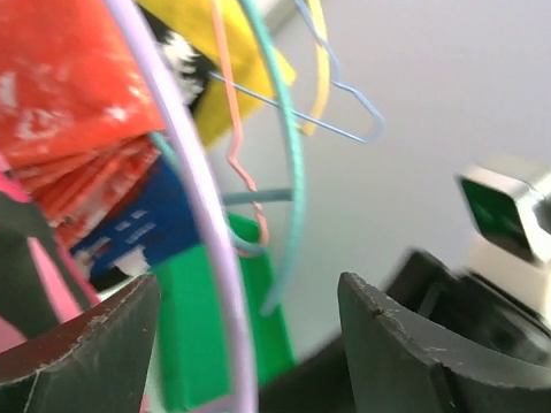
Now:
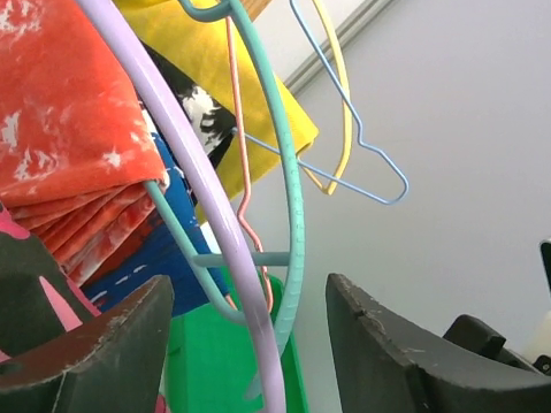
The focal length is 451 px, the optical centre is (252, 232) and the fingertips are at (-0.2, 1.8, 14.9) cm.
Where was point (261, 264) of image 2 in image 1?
[254, 198]
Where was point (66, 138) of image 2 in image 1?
[66, 95]
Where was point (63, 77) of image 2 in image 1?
[56, 35]
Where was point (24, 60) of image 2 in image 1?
[11, 18]
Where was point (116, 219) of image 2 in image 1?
[120, 169]
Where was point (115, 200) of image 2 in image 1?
[120, 152]
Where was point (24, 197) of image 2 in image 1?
[35, 155]
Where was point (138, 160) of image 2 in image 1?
[140, 113]
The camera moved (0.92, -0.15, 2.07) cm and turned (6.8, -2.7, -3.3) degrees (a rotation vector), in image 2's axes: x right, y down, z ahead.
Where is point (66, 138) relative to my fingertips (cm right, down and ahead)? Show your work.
Match in image 1: (66, 95)
Lens distortion: small
With the camera's turn undone = (66, 95) rotated by (-6.8, 2.7, 3.3) degrees = (102, 144)
Parallax in x = 102 − 66 = 36 px
Pixels from centre = 102 − 252 = -150 px
Depth = (focal length × move right − pixels from centre × move ahead) / parallax = (451 × 0.92 − (-150) × 2.07) / 36 = (414.92 − (-310.5)) / 36 = 725.42 / 36 = 20.2 cm
Right of the camera = (x − centre x) × depth / focal length = (66 − 252) × 20.2 / 451 = -8.3 cm
Down from the camera = (y − centre y) × depth / focal length = (138 − 232) × 20.2 / 451 = -4.2 cm
Offset = (right, down, depth) − fingertips = (-8.3, -4.2, 20.2) − (-0.2, 1.8, 14.9) = (-8.1, -6.0, 5.3) cm
Would the fingertips close on that exact spot? no
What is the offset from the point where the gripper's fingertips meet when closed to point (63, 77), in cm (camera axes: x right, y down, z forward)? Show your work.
Match in image 1: (56, 35)
Lens distortion: small
With the camera's turn undone = (56, 35) rotated by (-6.8, 2.7, 3.3) degrees = (98, 89)
Parallax in x = 98 − 63 = 35 px
Pixels from centre = 98 − 252 = -154 px
Depth = (focal length × move right − pixels from centre × move ahead) / parallax = (451 × 0.92 − (-154) × 2.07) / 35 = (414.92 − (-318.78)) / 35 = 733.7 / 35 = 21.0 cm
Right of the camera = (x − centre x) × depth / focal length = (63 − 252) × 21.0 / 451 = -8.8 cm
Down from the camera = (y − centre y) × depth / focal length = (77 − 232) × 21.0 / 451 = -7.2 cm
Offset = (right, down, depth) − fingertips = (-8.8, -7.2, 21.0) − (-0.2, 1.8, 14.9) = (-8.6, -9.0, 6.1) cm
Would the fingertips close on that exact spot? no
